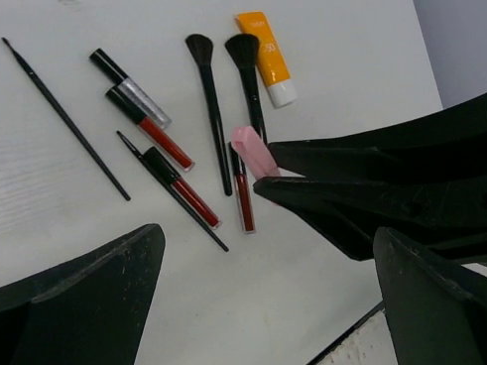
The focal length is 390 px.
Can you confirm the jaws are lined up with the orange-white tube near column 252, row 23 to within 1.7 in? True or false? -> False
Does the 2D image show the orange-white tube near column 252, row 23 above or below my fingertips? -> Above
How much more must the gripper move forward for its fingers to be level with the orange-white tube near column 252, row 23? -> 35.3 cm
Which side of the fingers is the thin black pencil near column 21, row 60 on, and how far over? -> 20.7 cm to the left
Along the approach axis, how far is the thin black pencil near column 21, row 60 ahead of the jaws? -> 19.3 cm
